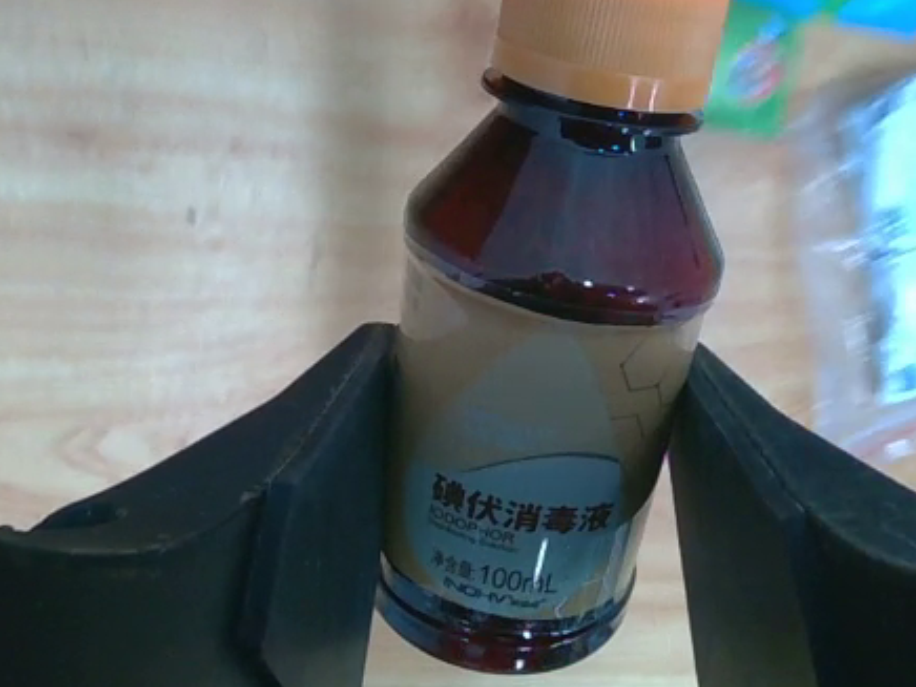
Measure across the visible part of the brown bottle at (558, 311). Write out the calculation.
True size ≈ 3.8 cm
Edge pixels: (401, 299), (701, 322)
Size in pixels = √((701 − 401)² + (322 − 299)²) = 301 px
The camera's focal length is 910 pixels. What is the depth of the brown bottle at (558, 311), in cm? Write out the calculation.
Depth = focal length × true size / size in pixels = 910 × 3.8 / 301 = 11.5 cm
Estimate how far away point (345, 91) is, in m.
0.237
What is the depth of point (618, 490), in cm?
11.8
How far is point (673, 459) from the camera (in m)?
0.129
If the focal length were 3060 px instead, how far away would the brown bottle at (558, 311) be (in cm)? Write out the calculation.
Depth = focal length × true size / size in pixels = 3060 × 3.8 / 301 = 38.6 cm
